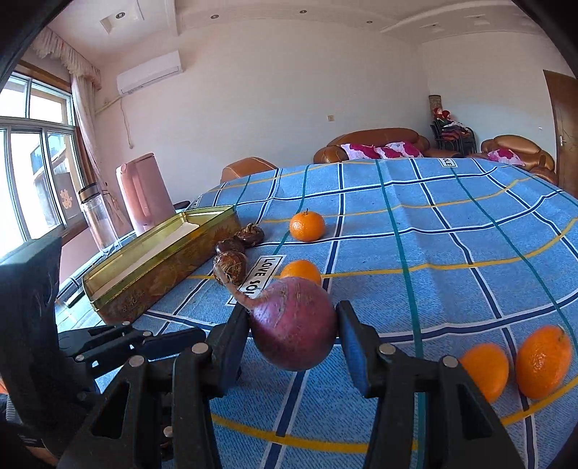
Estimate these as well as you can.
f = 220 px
the surface at (198, 91) camera depth: 6.3 ft
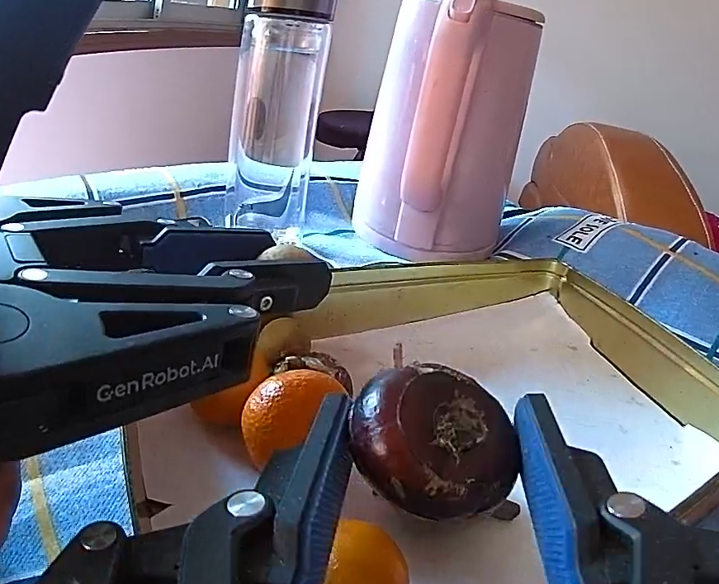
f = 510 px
the surface at (447, 348) camera depth: 1.0 ft
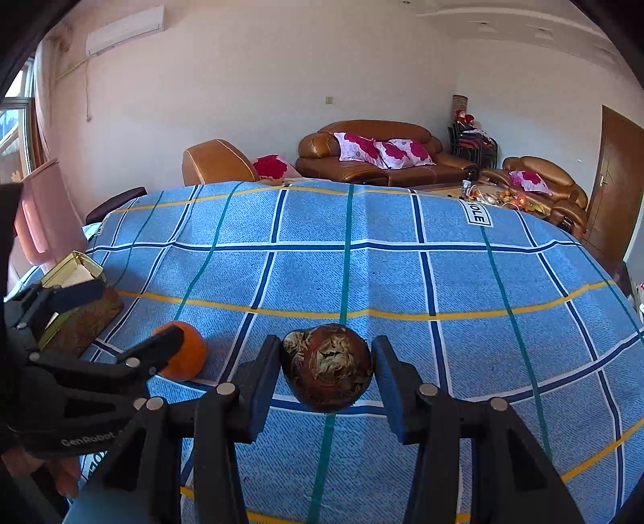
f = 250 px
the surface at (335, 118) camera depth: 7.9 ft
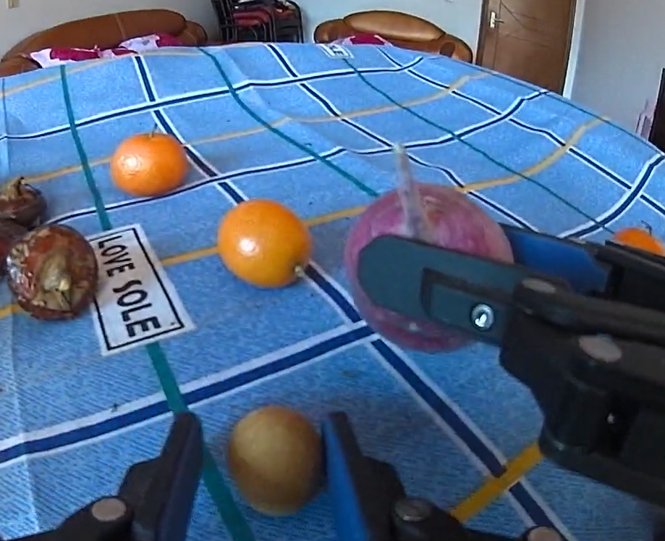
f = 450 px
the surface at (325, 258) camera depth: 0.7 ft
